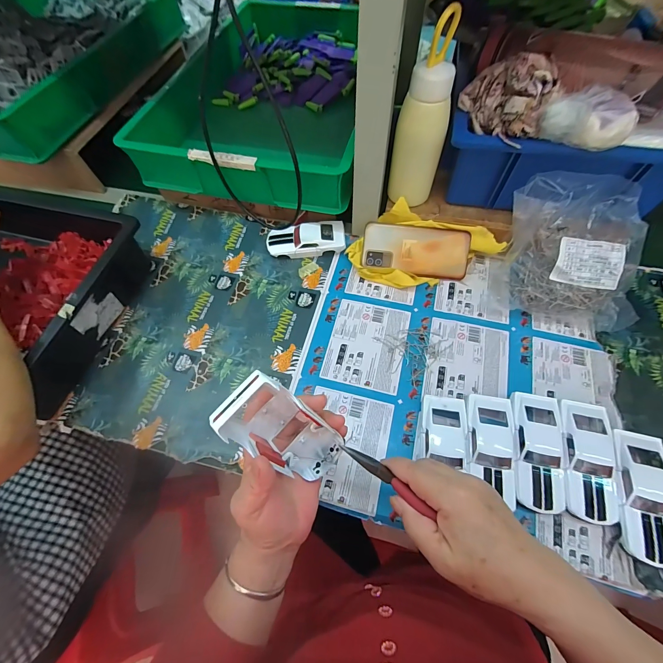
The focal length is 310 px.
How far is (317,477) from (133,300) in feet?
1.355

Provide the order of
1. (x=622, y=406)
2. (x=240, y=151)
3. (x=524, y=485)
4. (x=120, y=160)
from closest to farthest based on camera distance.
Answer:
(x=524, y=485) < (x=622, y=406) < (x=240, y=151) < (x=120, y=160)

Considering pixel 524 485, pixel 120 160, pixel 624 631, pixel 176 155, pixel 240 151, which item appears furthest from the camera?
pixel 120 160

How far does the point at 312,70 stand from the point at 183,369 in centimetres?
63.4

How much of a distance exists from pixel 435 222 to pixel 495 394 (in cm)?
26.9

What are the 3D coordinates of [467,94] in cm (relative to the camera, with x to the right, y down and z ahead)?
(17.5, -30.6, 40.0)

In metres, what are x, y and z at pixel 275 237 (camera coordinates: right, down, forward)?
(-0.095, -0.158, 0.525)

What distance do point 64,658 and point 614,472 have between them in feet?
2.670

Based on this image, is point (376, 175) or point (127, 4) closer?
point (376, 175)

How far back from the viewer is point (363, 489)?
368 mm

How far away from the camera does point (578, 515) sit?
0.328 m

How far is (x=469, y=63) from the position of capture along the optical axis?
44.6 centimetres

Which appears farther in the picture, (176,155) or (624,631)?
(176,155)

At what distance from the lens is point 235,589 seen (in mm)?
261

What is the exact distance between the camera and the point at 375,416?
407mm

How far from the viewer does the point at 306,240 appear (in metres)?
0.506

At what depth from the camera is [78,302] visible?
1.312 feet

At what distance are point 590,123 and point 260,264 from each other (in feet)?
1.508

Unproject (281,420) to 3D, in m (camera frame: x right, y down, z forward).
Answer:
(-0.044, 0.079, 0.276)

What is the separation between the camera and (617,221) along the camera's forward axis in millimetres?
412

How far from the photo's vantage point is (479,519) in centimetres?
22.3

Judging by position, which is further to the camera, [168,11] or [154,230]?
[168,11]

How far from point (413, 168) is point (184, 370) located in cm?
43.4
